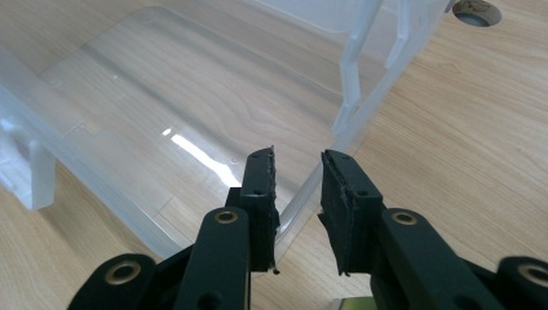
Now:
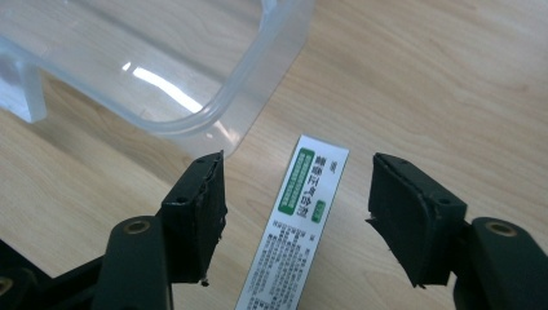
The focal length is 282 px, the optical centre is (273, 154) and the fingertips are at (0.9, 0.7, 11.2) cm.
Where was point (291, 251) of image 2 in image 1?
out of view
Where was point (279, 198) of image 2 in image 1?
out of view
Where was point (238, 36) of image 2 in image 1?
[284, 124]
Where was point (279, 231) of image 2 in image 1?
out of view
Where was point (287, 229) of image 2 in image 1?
out of view
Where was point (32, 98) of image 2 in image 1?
[39, 183]
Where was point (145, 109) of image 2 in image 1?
[171, 198]
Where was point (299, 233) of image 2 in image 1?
out of view
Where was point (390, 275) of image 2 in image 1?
out of view
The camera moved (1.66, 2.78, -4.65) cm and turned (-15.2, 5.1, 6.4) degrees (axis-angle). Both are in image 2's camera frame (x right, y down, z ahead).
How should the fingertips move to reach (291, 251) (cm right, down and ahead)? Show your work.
In image 1: out of view, so can't triangulate
Estimated depth ≈ 14.0 cm
Right of the camera = (x - centre x) · depth / focal length = (291 - 273) · 14.0 / 282 = 0.9 cm
Down from the camera = (y - centre y) · depth / focal length = (251 - 154) · 14.0 / 282 = 4.8 cm
Offset = (right, down, depth) - fingertips = (0.9, 4.8, 14.0) - (0.9, 0.7, 11.2) = (0.0, 4.1, 2.8) cm
If I closed now, would that point be between the fingertips? no
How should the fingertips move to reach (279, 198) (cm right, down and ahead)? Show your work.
In image 1: out of view, so can't triangulate
Estimated depth ≈ 14.6 cm
Right of the camera = (x - centre x) · depth / focal length = (279 - 273) · 14.6 / 282 = 0.3 cm
Down from the camera = (y - centre y) · depth / focal length = (198 - 154) · 14.6 / 282 = 2.3 cm
Offset = (right, down, depth) - fingertips = (0.3, 2.3, 14.6) - (0.9, 0.7, 11.2) = (-0.6, 1.6, 3.4) cm
If I closed now, would that point be between the fingertips? no
